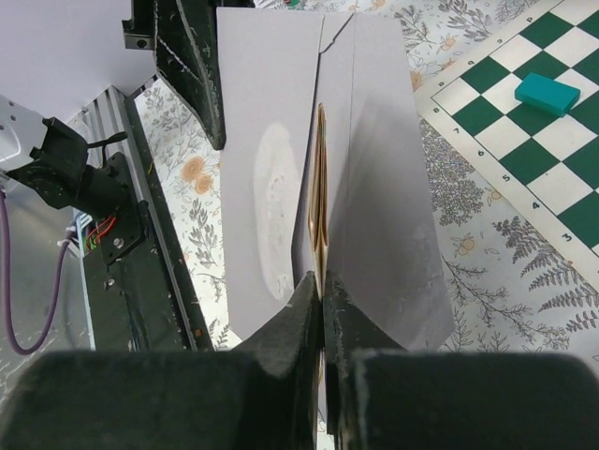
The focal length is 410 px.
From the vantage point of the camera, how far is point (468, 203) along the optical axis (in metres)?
0.363

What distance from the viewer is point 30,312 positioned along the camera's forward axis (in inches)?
24.18

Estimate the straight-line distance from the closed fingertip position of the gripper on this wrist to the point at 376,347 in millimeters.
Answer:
71

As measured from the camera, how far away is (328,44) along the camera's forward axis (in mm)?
161

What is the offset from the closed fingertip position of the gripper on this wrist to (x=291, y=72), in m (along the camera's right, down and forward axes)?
(-0.012, -0.087, 0.030)

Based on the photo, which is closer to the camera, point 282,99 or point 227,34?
point 282,99

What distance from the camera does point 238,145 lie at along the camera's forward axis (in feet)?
0.760

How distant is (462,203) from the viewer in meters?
0.366

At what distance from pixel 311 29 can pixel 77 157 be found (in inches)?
18.25

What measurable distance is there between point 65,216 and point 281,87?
621 millimetres

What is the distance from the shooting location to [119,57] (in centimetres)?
77.8

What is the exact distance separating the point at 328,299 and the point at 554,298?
0.269 m

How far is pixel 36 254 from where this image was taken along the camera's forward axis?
675 mm

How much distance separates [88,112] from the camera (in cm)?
80.1

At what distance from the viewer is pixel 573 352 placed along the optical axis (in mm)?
279

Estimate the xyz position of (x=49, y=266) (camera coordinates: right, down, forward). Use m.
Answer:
(-0.383, 0.064, 0.641)

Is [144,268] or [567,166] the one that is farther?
[144,268]

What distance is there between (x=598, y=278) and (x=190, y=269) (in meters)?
0.413

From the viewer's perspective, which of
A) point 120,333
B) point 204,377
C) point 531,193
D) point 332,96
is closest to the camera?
point 204,377

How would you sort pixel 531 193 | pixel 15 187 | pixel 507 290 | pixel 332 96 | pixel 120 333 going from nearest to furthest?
1. pixel 332 96
2. pixel 507 290
3. pixel 531 193
4. pixel 120 333
5. pixel 15 187

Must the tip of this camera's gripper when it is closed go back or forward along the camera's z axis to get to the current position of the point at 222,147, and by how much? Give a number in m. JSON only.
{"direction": "forward", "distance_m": 0.096}

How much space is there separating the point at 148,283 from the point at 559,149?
475mm

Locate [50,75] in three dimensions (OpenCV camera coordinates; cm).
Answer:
(-44.6, -26.8, 75.2)

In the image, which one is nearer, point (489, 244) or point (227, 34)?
point (227, 34)

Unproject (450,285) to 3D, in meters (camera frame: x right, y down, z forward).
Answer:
(0.131, 0.052, 0.341)

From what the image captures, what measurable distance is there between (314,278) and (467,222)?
0.269 meters

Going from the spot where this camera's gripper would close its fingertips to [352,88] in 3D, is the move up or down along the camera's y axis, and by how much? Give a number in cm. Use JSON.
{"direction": "up", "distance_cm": 7.5}
